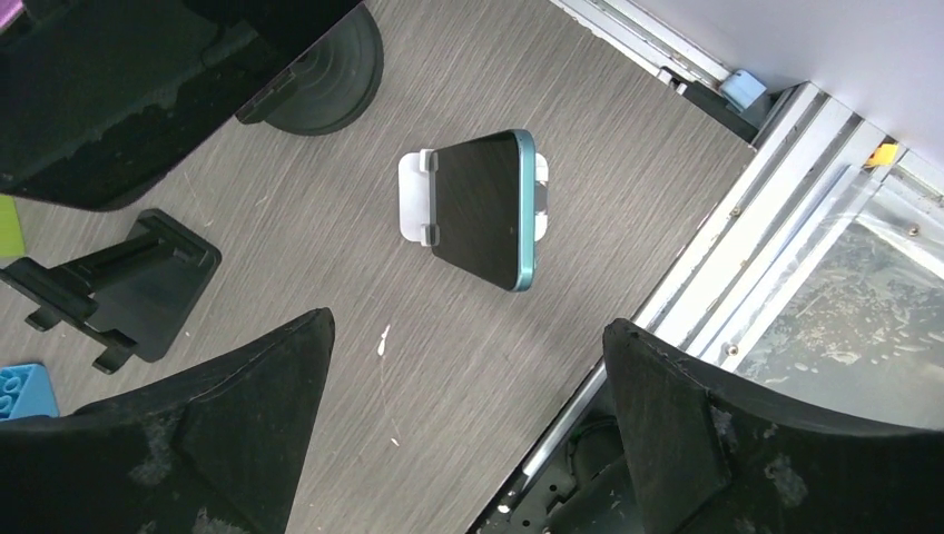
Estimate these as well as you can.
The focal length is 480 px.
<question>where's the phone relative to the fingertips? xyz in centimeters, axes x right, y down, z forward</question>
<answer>[0.8, -4.7, 8.9]</answer>
